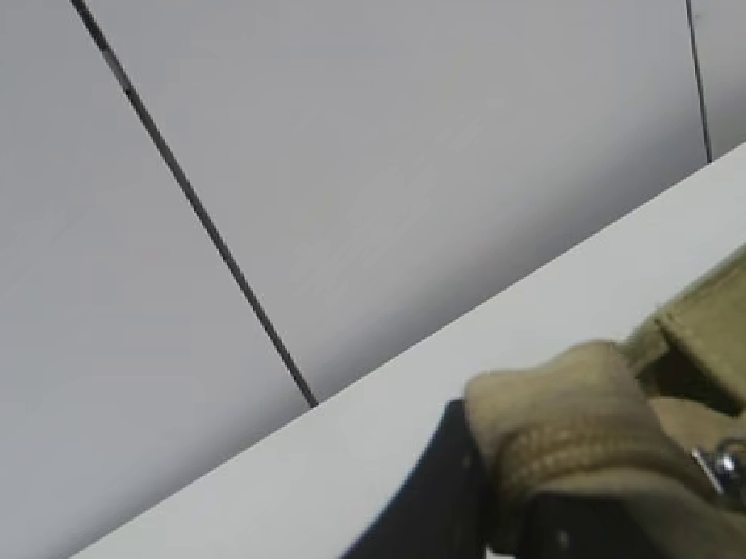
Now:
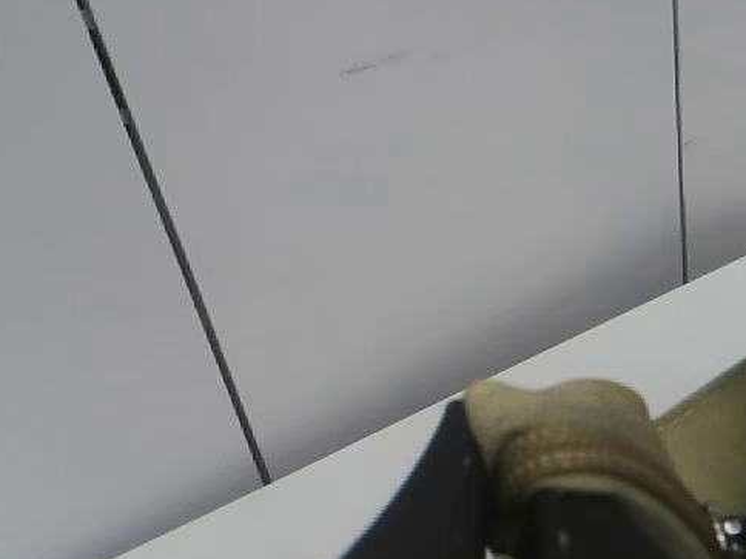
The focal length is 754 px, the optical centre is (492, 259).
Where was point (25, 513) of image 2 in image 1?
[87, 460]
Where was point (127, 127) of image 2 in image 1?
[113, 68]
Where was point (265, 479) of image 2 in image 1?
[311, 401]
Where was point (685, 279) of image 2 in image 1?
[709, 157]
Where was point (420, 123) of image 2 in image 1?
[412, 28]
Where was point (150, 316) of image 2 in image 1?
[172, 258]
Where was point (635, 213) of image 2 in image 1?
[650, 96]
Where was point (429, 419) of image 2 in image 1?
[462, 329]
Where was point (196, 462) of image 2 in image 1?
[243, 395]
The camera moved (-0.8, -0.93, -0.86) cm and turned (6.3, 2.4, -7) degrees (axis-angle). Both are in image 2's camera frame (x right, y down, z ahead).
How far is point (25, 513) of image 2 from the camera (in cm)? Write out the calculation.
Match in image 1: (87, 460)
Lens distortion: small
With the camera's turn undone = (87, 460) rotated by (-6.3, -2.4, 7) degrees = (3, 501)
Shift in x = 3 − 25 = -22 px
Pixels from centre = 3 − 492 = -489 px
Depth = (focal length × move right − pixels from centre × move ahead) ÷ shift = (754 × (-0.8) − (-489) × (-0.86)) ÷ (-22) = (-603.2 − 420.54) ÷ (-22) = -1023.74 ÷ (-22) = 46.5 cm
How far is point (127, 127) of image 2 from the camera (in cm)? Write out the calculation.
Match in image 1: (113, 68)
Lens distortion: small
With the camera's turn undone = (113, 68) rotated by (-6.3, -2.4, 7) degrees = (104, 105)
Shift in x = 104 − 127 = -23 px
Pixels from centre = 104 − 492 = -388 px
Depth = (focal length × move right − pixels from centre × move ahead) ÷ shift = (754 × (-0.8) − (-388) × (-0.86)) ÷ (-23) = (-603.2 − 333.68) ÷ (-23) = -936.88 ÷ (-23) = 40.7 cm
